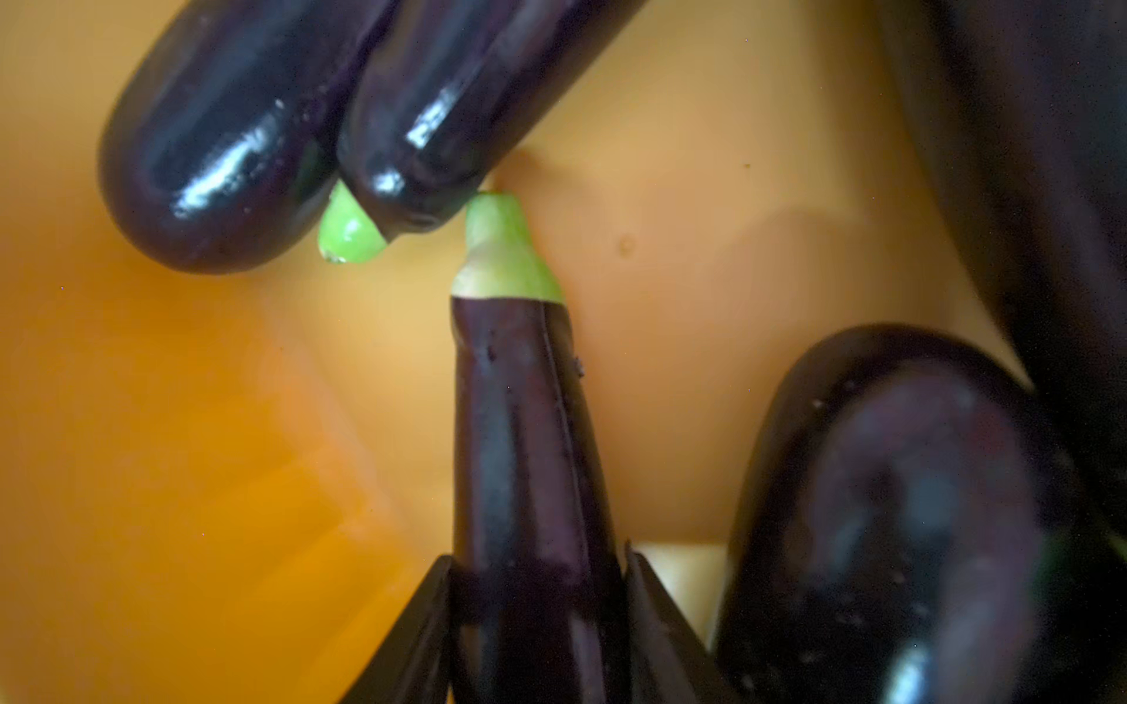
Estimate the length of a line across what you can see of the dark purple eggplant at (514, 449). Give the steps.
Actual size ≈ 3.0 cm
Edges: (454, 451), (595, 448)
Apparent size = √((595 - 454)² + (451 - 448)²) = 141 px
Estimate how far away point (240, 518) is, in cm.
10.0
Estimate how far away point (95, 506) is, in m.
0.081
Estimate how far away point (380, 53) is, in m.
0.083
